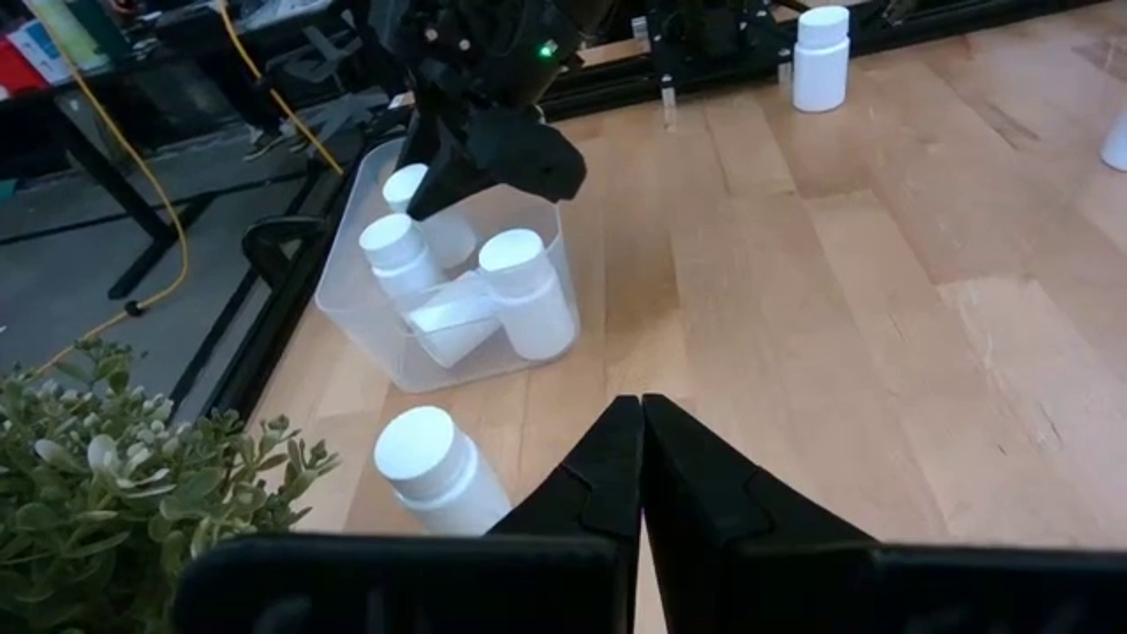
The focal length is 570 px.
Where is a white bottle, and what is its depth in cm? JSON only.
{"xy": [435, 469], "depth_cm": 22.9}
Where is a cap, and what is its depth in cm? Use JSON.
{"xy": [832, 32], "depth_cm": 42.9}
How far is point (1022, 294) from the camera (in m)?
0.297
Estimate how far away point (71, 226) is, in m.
2.976
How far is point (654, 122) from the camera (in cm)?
52.5
